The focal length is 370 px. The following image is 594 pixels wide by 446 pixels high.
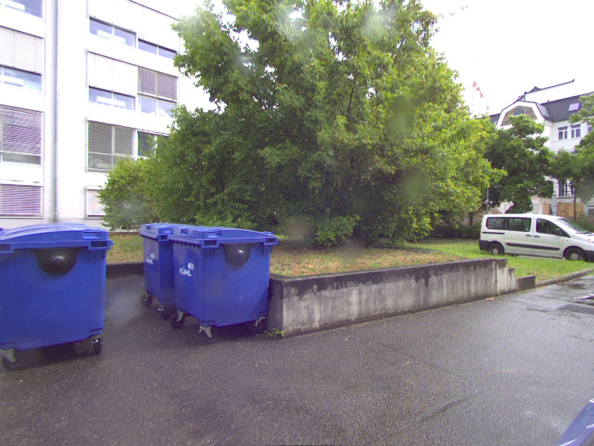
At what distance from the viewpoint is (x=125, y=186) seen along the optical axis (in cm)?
1523

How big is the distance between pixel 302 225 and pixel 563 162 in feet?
89.5

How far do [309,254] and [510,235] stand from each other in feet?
39.5

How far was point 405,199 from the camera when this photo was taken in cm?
886

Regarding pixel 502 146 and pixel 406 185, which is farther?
pixel 502 146

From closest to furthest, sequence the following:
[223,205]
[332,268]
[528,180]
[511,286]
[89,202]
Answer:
[332,268] < [511,286] < [223,205] < [89,202] < [528,180]

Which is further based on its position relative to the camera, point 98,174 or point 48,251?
point 98,174

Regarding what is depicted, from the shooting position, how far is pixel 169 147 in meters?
9.29

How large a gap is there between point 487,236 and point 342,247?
33.1 feet

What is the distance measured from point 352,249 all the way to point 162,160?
5737 millimetres

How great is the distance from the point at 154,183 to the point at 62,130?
955 cm

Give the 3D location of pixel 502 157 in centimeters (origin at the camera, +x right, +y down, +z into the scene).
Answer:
(1765, -545, 3124)

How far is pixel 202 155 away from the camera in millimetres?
9451

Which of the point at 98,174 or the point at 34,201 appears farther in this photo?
the point at 98,174

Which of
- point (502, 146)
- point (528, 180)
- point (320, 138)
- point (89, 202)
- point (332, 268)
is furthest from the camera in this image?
point (502, 146)

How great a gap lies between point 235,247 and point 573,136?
67068mm

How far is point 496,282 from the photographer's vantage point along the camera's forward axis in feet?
25.1

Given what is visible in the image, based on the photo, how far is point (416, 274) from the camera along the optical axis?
19.9 ft

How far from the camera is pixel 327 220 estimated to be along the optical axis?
8858mm

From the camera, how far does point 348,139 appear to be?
729 cm

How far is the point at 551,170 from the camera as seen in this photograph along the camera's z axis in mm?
28590

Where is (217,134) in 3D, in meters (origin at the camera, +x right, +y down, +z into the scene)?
(-1.98, -2.13, 9.26)

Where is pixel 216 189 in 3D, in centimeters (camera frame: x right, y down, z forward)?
(-217, -87, 1006)
